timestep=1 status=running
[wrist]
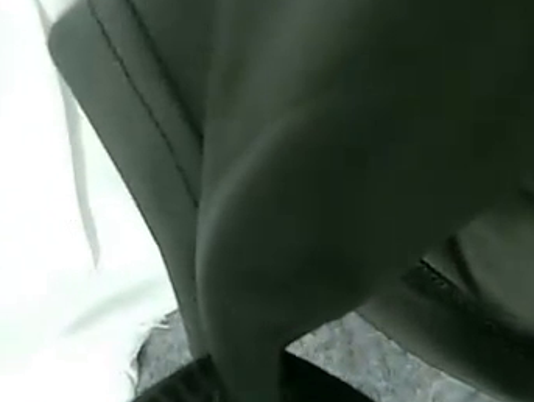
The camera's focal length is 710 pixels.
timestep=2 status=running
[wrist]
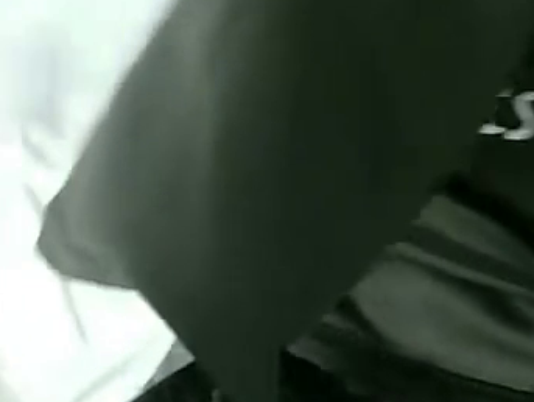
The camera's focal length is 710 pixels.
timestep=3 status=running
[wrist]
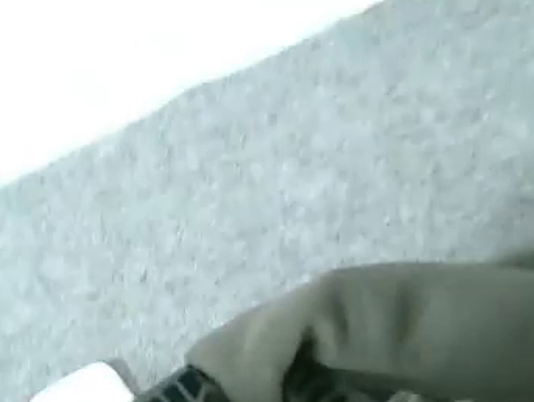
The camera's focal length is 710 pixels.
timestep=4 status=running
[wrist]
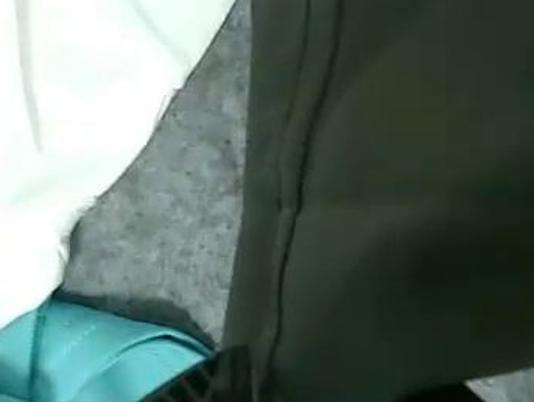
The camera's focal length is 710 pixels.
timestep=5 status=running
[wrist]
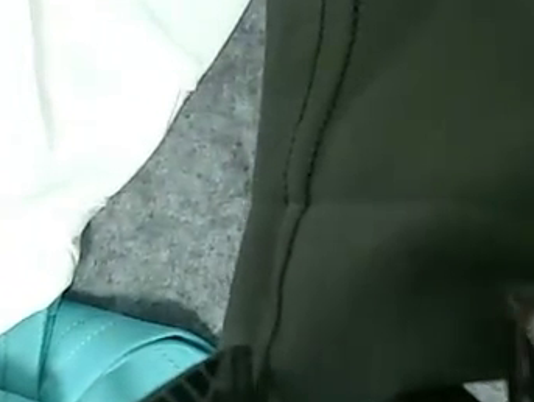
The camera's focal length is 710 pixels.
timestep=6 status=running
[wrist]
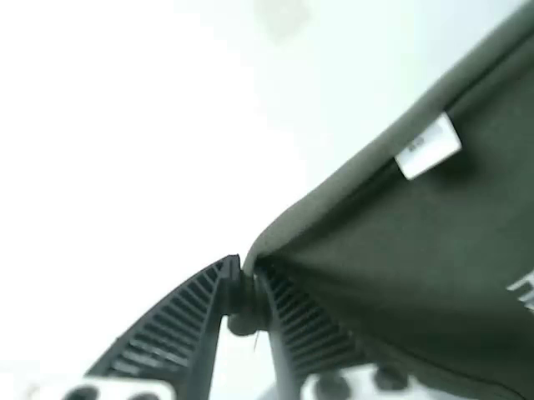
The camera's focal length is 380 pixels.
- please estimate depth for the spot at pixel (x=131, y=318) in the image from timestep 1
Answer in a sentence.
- The camera's distance to the spot at pixel (x=131, y=318) in the image from timestep 1 comes out to 0.165 m.
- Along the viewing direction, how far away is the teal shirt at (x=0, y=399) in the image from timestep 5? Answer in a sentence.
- The camera sees the teal shirt at (x=0, y=399) in the image from timestep 5 at a depth of 0.180 m.
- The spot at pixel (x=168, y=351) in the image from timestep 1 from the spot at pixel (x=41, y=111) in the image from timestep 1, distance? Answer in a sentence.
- A straight line from the spot at pixel (x=168, y=351) in the image from timestep 1 to the spot at pixel (x=41, y=111) in the image from timestep 1 would be 0.062 m long.
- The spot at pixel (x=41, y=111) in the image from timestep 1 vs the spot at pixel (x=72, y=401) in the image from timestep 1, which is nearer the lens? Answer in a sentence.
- Comparing the spot at pixel (x=41, y=111) in the image from timestep 1 and the spot at pixel (x=72, y=401) in the image from timestep 1, the smaller distance from the camera belongs to the spot at pixel (x=41, y=111) in the image from timestep 1.
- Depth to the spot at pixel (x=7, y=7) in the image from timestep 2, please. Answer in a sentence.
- The distance from the camera to the spot at pixel (x=7, y=7) in the image from timestep 2 is 0.179 m.
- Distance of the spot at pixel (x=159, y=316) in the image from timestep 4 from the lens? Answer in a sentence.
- The z-distance from the camera to the spot at pixel (x=159, y=316) in the image from timestep 4 is 0.180 m.
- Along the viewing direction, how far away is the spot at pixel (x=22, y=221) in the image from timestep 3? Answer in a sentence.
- The camera's distance to the spot at pixel (x=22, y=221) in the image from timestep 3 comes out to 0.385 m.
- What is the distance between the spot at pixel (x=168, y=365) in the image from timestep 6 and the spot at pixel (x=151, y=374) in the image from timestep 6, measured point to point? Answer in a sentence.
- Measured in 3D, the distance from the spot at pixel (x=168, y=365) in the image from timestep 6 to the spot at pixel (x=151, y=374) in the image from timestep 6 is 0.004 m.
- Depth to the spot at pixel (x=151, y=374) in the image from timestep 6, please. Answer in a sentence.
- From where the picture was taken, the spot at pixel (x=151, y=374) in the image from timestep 6 is about 0.082 m away.
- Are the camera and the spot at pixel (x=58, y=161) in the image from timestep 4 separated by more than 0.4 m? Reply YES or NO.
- NO
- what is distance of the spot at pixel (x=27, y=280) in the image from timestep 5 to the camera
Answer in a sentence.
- The camera is separated from the spot at pixel (x=27, y=280) in the image from timestep 5 by 0.179 m.
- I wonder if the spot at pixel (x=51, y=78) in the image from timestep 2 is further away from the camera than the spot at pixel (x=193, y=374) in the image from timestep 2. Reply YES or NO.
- YES
